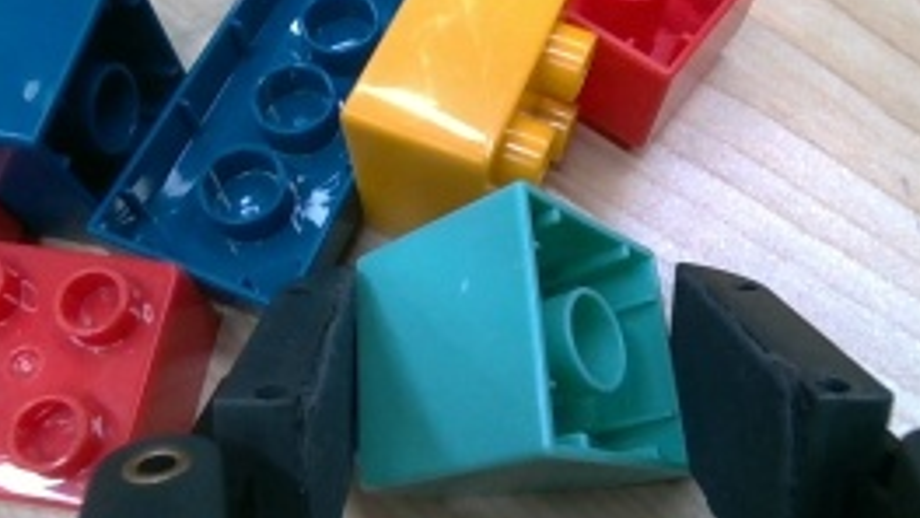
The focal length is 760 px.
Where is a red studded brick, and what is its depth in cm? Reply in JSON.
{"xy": [36, 365], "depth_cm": 9.3}
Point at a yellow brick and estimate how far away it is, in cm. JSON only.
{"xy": [456, 78], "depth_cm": 9.3}
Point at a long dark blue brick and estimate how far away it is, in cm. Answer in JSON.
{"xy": [274, 113], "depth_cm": 11.7}
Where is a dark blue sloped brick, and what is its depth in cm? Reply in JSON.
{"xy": [8, 47], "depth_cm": 9.5}
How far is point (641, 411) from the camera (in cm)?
9.0
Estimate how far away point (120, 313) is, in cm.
9.1
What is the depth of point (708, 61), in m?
0.12
